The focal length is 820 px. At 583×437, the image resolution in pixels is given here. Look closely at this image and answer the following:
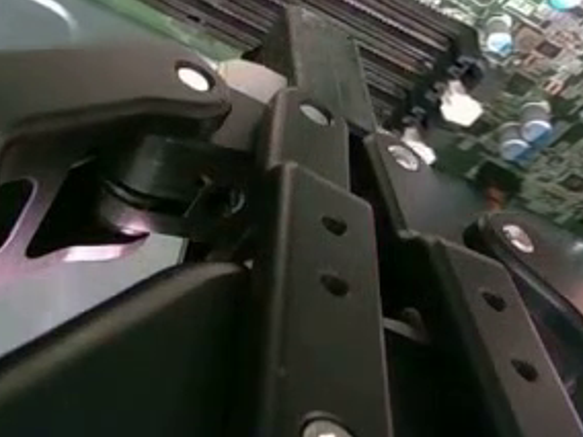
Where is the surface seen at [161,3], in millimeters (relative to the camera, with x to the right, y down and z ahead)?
(-36, -59, 216)

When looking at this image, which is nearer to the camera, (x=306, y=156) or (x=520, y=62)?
(x=306, y=156)

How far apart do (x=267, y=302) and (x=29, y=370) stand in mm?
23

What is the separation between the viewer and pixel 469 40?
21.0 centimetres

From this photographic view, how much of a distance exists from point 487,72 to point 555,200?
0.071 m

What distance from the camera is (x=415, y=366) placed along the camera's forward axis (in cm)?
9.4

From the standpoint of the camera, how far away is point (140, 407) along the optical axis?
0.072m

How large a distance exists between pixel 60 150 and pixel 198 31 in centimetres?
13.3

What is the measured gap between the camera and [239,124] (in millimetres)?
119

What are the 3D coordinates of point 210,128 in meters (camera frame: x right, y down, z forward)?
(-0.011, -0.013, 0.113)

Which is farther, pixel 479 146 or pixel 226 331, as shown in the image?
pixel 479 146

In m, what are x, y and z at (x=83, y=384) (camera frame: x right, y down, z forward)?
(-0.018, 0.014, 0.071)

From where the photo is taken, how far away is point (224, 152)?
0.113 m

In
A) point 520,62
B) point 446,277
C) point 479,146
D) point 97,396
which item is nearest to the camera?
point 97,396

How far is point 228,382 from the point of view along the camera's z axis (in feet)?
0.256

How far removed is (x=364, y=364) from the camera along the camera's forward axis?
0.078 m

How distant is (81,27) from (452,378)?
15.9 cm

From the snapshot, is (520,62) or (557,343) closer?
(557,343)

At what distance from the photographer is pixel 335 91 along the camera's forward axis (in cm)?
13.8

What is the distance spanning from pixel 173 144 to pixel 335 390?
0.047 m

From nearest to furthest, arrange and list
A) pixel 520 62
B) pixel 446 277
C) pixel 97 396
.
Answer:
1. pixel 97 396
2. pixel 446 277
3. pixel 520 62

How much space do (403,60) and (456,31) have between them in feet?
0.056

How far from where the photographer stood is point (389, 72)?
0.738 feet
